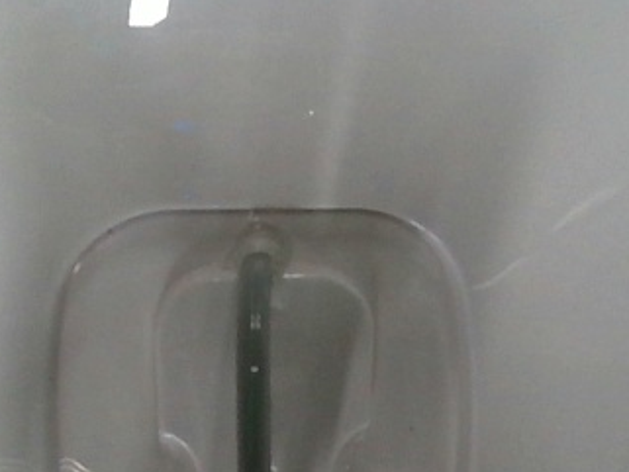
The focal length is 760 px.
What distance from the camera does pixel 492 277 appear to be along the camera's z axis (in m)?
0.178

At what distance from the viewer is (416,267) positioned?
0.176 m

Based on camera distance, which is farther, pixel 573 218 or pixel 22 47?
pixel 573 218

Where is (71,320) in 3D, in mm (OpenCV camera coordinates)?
(-55, 19, 169)

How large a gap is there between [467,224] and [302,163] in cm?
4.1

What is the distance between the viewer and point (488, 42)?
167 millimetres

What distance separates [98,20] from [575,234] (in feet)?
0.376

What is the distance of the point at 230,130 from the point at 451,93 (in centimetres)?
4.9

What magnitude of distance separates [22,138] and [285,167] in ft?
0.181

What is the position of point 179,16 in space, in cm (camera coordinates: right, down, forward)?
(-2.7, -4.4, 15.8)

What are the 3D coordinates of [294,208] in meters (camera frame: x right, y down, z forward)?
(-0.004, -0.006, 0.171)

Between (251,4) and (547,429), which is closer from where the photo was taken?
(251,4)

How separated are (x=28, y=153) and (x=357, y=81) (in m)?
0.071

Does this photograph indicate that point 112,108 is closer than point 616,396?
Yes

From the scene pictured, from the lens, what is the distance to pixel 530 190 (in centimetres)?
17.6

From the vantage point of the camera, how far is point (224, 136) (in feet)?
0.542

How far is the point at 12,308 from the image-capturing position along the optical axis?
6.52 inches

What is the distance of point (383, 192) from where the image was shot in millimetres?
173

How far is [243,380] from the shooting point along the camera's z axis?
0.165 metres

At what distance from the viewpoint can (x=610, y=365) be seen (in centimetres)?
18.3

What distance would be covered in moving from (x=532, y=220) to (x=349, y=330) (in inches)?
1.94
